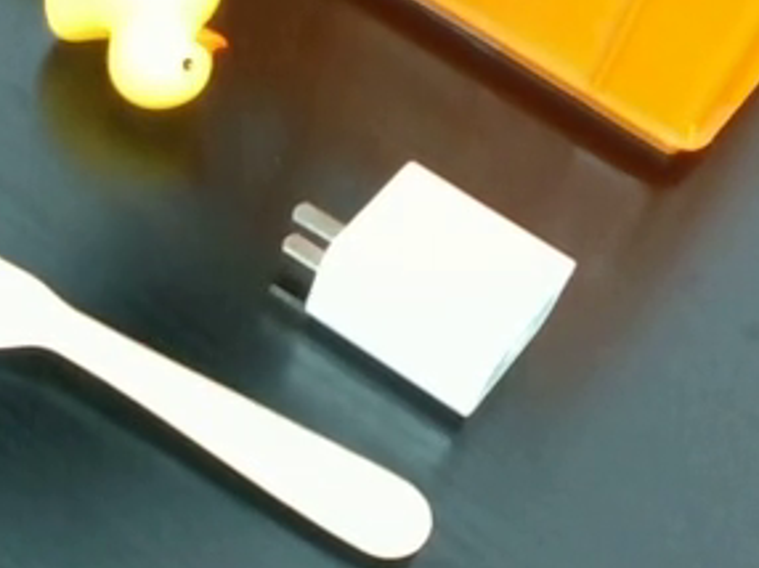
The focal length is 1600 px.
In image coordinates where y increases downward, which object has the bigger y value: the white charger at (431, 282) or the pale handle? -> the pale handle
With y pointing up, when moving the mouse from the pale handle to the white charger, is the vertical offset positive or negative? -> positive
